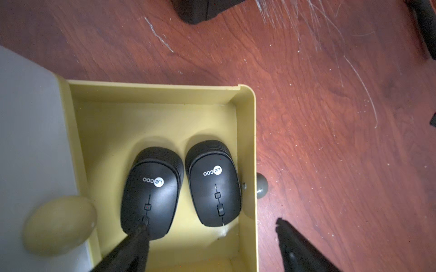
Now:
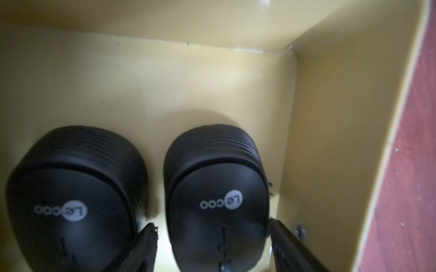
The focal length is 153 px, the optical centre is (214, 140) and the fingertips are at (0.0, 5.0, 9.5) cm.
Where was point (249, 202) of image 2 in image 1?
[224, 170]
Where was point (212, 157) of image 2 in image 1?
[205, 151]
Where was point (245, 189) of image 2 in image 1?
[222, 165]
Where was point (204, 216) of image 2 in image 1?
[206, 179]
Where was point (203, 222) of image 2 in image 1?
[203, 182]
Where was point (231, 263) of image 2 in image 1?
[223, 206]
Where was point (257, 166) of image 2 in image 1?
[226, 154]
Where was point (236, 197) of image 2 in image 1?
[218, 168]
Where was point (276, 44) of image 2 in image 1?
[224, 101]
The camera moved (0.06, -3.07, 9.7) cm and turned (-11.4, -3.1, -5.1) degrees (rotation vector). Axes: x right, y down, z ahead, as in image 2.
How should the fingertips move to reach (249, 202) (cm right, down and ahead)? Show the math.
In image 1: (224, 170)
Lens distortion: small
Corrected for the turn = (224, 170) rotated by (11.4, 3.1, 5.1) degrees = (231, 140)
Disparity in y = 140 - 202 = -62 px
Pixels from centre = 140 - 140 = 0 px
Depth = (focal length · move down - pixels from centre · move ahead) / disparity = (153 · (-3.07) - 0 · 9.7) / (-62) = (-469.71 - 0) / (-62) = -469.71 / (-62) = 7.6 cm
Right of the camera ≈ 1.7 cm
Down from the camera ≈ 2.9 cm
Offset = (right, down, depth) - fingertips = (1.7, 2.9, 7.6) - (0.0, 5.0, 9.5) = (1.7, -2.1, -1.9) cm
Between the fingers? no
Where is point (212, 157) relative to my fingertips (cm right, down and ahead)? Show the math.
In image 1: (205, 151)
Lens distortion: small
Corrected for the turn = (205, 151) rotated by (11.4, 3.1, 5.1) degrees = (214, 120)
Disparity in y = 120 - 157 = -37 px
Pixels from centre = 120 - 140 = -20 px
Depth = (focal length · move down - pixels from centre · move ahead) / disparity = (153 · (-3.07) - (-20) · 9.7) / (-37) = (-469.71 - (-194)) / (-37) = -275.71 / (-37) = 7.5 cm
Right of the camera = (x - centre x) · depth / focal length = (212 - 214) · 7.5 / 153 = -0.1 cm
Down from the camera = (y - centre y) · depth / focal length = (157 - 140) · 7.5 / 153 = 0.8 cm
Offset = (right, down, depth) - fingertips = (-0.1, 0.8, 7.5) - (0.0, 5.0, 9.5) = (-0.1, -4.2, -2.0) cm
Between the fingers? no
